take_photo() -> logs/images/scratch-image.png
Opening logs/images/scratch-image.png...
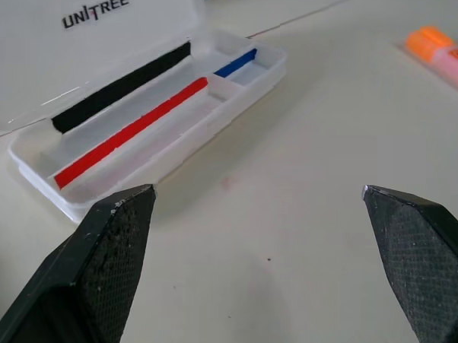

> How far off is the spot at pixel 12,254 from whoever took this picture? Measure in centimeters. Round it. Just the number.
16
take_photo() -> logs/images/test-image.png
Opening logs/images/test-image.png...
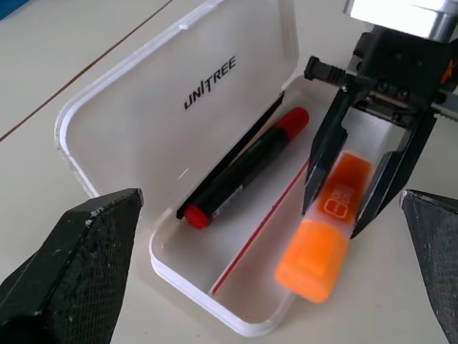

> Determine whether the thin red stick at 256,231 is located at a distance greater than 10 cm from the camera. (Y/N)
Y
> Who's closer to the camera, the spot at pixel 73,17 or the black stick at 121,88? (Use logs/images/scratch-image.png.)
spot at pixel 73,17
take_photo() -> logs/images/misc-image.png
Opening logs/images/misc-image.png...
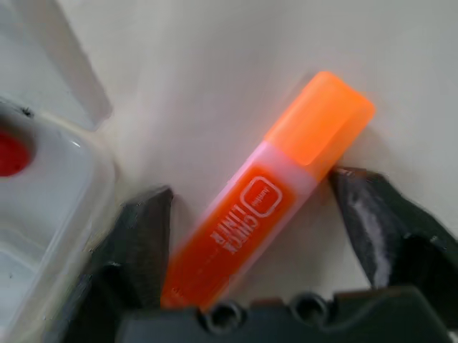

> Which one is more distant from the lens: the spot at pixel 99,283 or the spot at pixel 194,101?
spot at pixel 194,101
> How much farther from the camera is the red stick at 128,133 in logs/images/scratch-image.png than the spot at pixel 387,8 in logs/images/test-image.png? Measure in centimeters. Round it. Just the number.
7
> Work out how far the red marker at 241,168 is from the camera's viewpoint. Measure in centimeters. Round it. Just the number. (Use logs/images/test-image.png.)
25
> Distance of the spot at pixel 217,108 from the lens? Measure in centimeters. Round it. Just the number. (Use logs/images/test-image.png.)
25
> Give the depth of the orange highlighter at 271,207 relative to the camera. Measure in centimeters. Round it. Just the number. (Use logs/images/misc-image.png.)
9
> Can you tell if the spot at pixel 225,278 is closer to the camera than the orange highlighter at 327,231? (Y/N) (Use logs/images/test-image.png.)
N
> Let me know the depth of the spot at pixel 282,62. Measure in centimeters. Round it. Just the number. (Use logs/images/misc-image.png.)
11
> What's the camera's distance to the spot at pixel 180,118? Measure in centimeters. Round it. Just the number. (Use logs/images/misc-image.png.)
11
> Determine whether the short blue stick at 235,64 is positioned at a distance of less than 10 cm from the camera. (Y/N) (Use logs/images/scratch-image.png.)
N
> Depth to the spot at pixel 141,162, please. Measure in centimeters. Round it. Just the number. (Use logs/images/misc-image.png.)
11
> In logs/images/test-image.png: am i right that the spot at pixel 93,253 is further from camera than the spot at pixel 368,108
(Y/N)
N
